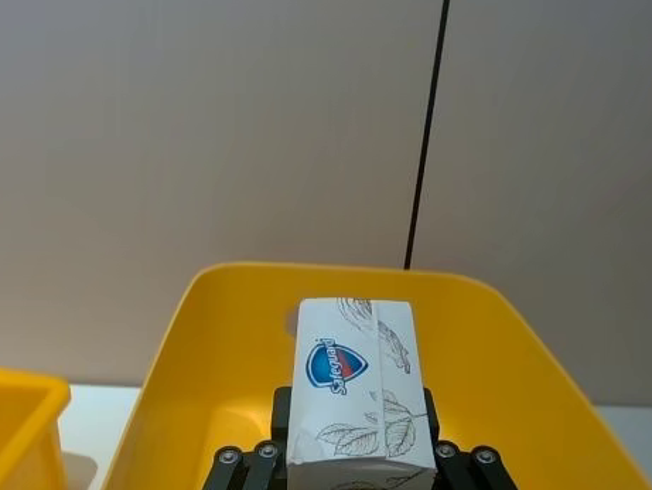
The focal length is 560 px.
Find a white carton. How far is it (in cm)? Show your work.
Location: (362, 463)
Endpoints: (290, 412), (425, 409)
Span in the image = sqrt((425 - 290)**2 + (412 - 409)**2) = 135 px
Physical span ~ 3.5 cm
Depth = focal length * physical span / span in the image = 560 * 3.5 / 135 = 14.5 cm
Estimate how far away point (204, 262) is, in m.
0.396
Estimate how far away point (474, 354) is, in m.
0.383
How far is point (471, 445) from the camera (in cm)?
37.8
